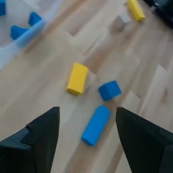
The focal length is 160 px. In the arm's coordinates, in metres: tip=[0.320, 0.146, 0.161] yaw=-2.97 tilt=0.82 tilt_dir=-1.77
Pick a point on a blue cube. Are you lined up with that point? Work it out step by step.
Blue cube: at (109, 90)
Going straight down, the gripper lands at: (45, 138)
Error right in the image ≈ 0.114 m
Error up in the image ≈ 0.092 m
Image right, in the arm's axes = (cos(yaw), sin(yaw)) = (cos(-2.97), sin(-2.97)) = (-0.985, -0.171)
Image up, in the arm's axes = (-sin(yaw), cos(yaw)) = (0.171, -0.985)
Move = error right × image right + error up × image up = 0.114 × (-0.985, -0.171) + 0.092 × (0.171, -0.985) = (-0.097, -0.110) m
Goal = tip + move = (0.320, 0.146) + (-0.097, -0.110) = (0.223, 0.036) m
Length of the move = √((-0.097)² + (-0.110)²) = 0.147 m
Lined up (within 0.02 m)? 0.147 ≥ 0.02, so no
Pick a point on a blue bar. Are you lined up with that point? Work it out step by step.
Blue bar: at (95, 124)
Going straight down, the gripper lands at: (45, 138)
Error right in the image ≈ 0.088 m
Error up in the image ≈ 0.025 m
Image right, in the arm's axes = (cos(yaw), sin(yaw)) = (cos(-2.97), sin(-2.97)) = (-0.985, -0.171)
Image up, in the arm's axes = (-sin(yaw), cos(yaw)) = (0.171, -0.985)
Move = error right × image right + error up × image up = 0.088 × (-0.985, -0.171) + 0.025 × (0.171, -0.985) = (-0.082, -0.040) m
Goal = tip + move = (0.320, 0.146) + (-0.082, -0.040) = (0.238, 0.106) m
Length of the move = √((-0.082)² + (-0.040)²) = 0.091 m
Lined up (within 0.02 m)? 0.091 ≥ 0.02, so no
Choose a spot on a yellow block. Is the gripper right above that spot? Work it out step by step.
Yellow block: at (77, 78)
Going straight down, the gripper lands at: (45, 138)
Error right in the image ≈ 0.052 m
Error up in the image ≈ 0.112 m
Image right, in the arm's axes = (cos(yaw), sin(yaw)) = (cos(-2.97), sin(-2.97)) = (-0.985, -0.171)
Image up, in the arm's axes = (-sin(yaw), cos(yaw)) = (0.171, -0.985)
Move = error right × image right + error up × image up = 0.052 × (-0.985, -0.171) + 0.112 × (0.171, -0.985) = (-0.032, -0.119) m
Goal = tip + move = (0.320, 0.146) + (-0.032, -0.119) = (0.288, 0.027) m
Length of the move = √((-0.032)² + (-0.119)²) = 0.123 m
Lined up (within 0.02 m)? 0.123 ≥ 0.02, so no
